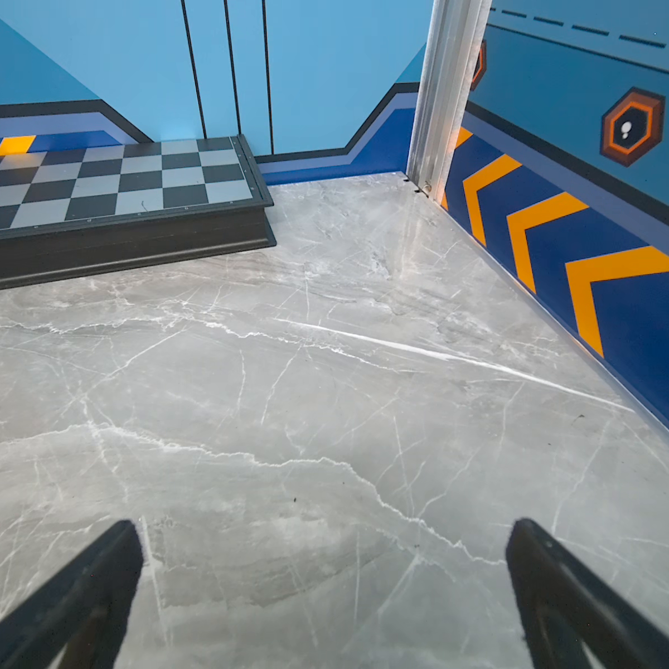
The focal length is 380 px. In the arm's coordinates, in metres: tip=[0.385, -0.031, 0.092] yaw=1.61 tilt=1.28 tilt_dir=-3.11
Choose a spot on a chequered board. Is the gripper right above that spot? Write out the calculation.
Chequered board: pixel (49, 191)
Going straight down, the gripper lands at: (315, 619)
Error right in the picture ~ -0.224 m
Error up in the picture ~ 0.268 m
Picture right, in the arm's axes = (cos(yaw), sin(yaw)) = (cos(1.61), sin(1.61)) = (-0.039, 0.999)
Picture up, in the arm's axes = (-sin(yaw), cos(yaw)) = (-0.999, -0.039)
Move = error right * picture right + error up * picture up = -0.224 * (-0.039, 0.999) + 0.268 * (-0.999, -0.039) = (-0.259, -0.234) m
Target = tip + move = (0.385, -0.031) + (-0.259, -0.234) = (0.126, -0.265) m
Length of the move = sqrt((-0.259)**2 + (-0.234)**2) = 0.349 m
Lined up (within 0.02 m)? 0.349 >= 0.02, so no
